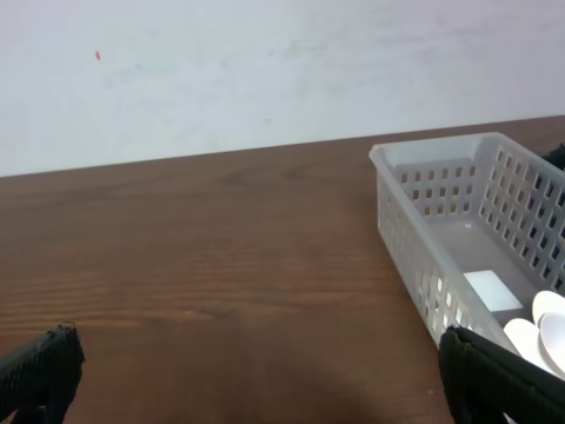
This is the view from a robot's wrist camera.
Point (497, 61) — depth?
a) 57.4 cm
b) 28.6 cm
a)
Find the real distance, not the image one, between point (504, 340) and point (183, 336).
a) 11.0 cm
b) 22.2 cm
b)
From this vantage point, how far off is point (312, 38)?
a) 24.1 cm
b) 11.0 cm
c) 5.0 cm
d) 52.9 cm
d)
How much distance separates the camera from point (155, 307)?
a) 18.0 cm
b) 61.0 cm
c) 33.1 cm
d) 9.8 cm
c)
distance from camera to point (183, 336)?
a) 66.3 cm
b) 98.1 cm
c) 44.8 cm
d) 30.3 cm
d)
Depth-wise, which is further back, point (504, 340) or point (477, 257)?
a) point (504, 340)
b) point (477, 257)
b)
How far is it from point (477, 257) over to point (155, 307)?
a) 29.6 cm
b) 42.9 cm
a)
